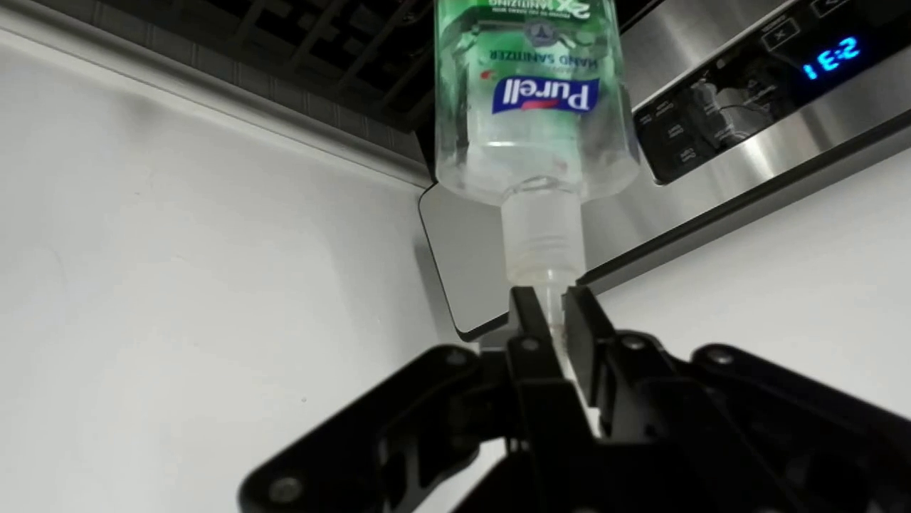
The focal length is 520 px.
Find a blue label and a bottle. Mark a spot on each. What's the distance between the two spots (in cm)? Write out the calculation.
Blue label: pixel (527, 93), depth ≈ 16.3 cm
Bottle: pixel (536, 136), depth ≈ 16.2 cm
Difference across the image ≈ 1.4 cm
Depth difference = 16.3 - 16.2 = 0.1 cm
Distance = √(difference across the image² + depth difference²) = √(1.4² + 0.1²) = 1.4 cm
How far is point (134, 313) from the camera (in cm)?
41.4
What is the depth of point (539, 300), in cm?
17.0
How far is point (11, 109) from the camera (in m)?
0.419
